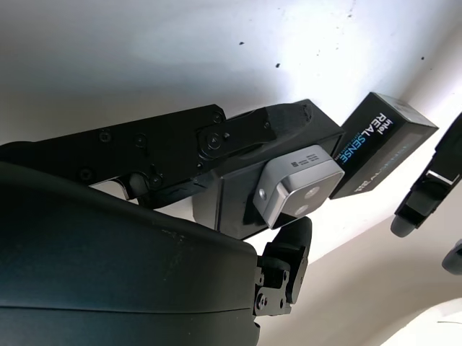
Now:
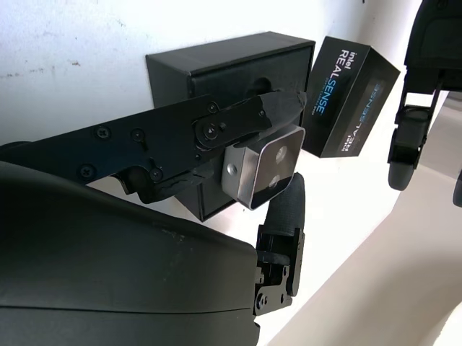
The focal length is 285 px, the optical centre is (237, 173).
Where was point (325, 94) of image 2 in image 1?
[352, 147]
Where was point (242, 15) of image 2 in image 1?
[286, 90]
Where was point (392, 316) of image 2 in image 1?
[370, 298]
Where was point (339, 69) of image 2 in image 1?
[372, 130]
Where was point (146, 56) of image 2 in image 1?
hidden
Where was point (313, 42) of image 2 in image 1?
[345, 132]
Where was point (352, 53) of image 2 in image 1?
[388, 121]
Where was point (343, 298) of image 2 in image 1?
[330, 274]
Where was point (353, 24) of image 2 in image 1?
[403, 77]
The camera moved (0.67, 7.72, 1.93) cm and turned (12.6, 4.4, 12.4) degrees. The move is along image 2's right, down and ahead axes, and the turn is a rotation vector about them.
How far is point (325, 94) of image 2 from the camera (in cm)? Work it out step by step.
Match in image 1: (352, 147)
Lens distortion: small
With the camera's turn undone = (352, 147) rotated by (-12.6, -4.4, -12.4) degrees = (326, 188)
Parallax in y = 188 - 94 = 94 px
Pixels from centre = 188 - 173 = 15 px
Depth = (focal length * move down - pixels from centre * move ahead) / parallax = (285 * 7.72 - 15 * 1.93) / 94 = (2200.2 - 28.95) / 94 = 2171.25 / 94 = 23.1 cm
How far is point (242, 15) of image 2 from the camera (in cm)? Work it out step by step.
Match in image 1: (286, 90)
Lens distortion: small
With the camera's turn undone = (286, 90) rotated by (-12.6, -4.4, -12.4) degrees = (251, 149)
Parallax in y = 149 - 15 = 134 px
Pixels from centre = 149 - 173 = -24 px
Depth = (focal length * move down - pixels from centre * move ahead) / parallax = (285 * 7.72 - (-24) * 1.93) / 134 = (2200.2 - (-46.32)) / 134 = 2246.52 / 134 = 16.8 cm
